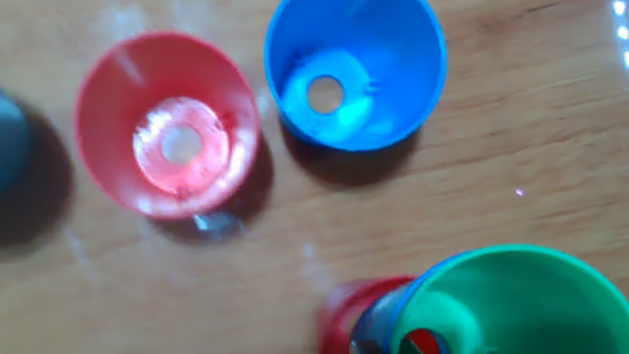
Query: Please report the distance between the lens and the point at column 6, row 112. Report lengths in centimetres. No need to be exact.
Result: 31 cm
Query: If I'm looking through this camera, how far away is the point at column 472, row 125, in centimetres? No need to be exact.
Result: 40 cm
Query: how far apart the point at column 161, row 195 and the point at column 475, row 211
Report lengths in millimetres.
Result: 172 mm
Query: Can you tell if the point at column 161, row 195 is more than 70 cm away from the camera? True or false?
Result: False
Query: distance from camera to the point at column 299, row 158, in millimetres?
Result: 384 mm
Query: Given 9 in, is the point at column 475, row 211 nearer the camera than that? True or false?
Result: False
